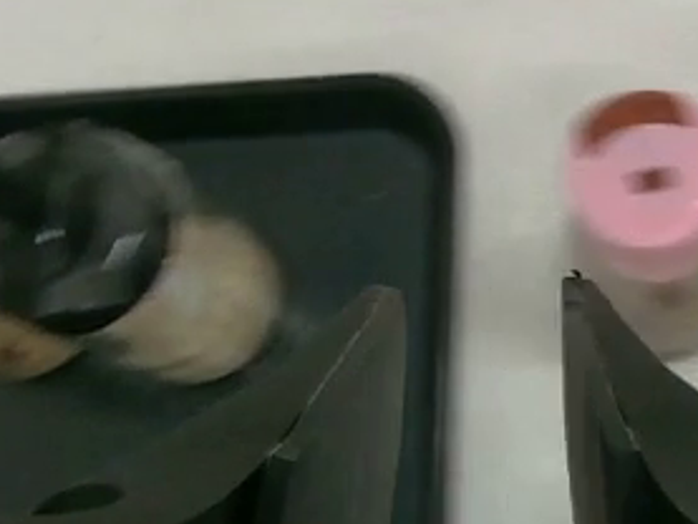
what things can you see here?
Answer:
a dark tray, a shiny black round object, tan roundish items, a pink-topped container and gripper jaws
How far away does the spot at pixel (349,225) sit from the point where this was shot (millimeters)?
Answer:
399
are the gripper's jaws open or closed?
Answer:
the jaws are open, with a wide gap between them.
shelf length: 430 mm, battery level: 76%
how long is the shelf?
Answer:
the shelf is 430 mm long.
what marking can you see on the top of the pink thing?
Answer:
there's a small dark spot in the middle of its pink top.
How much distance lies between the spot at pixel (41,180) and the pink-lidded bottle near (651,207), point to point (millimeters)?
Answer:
178
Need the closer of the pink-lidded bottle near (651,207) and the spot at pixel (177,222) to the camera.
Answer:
pink-lidded bottle near (651,207)
